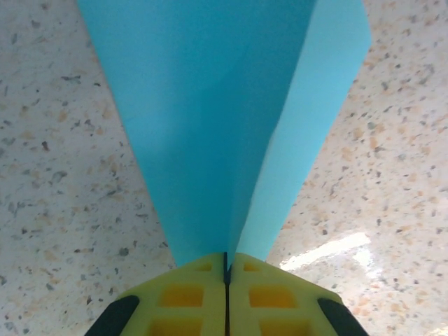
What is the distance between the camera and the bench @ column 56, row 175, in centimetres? Estimated at 10.0 cm.
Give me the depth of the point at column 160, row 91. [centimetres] Somewhere near 9.8 cm.
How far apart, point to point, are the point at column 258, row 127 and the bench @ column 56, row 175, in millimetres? Estimated: 77 mm.
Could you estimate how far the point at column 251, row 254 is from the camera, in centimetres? Somewhere near 10.3 cm.
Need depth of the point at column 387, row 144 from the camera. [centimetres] Maybe 10.5 cm.
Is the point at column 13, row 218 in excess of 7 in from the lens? No
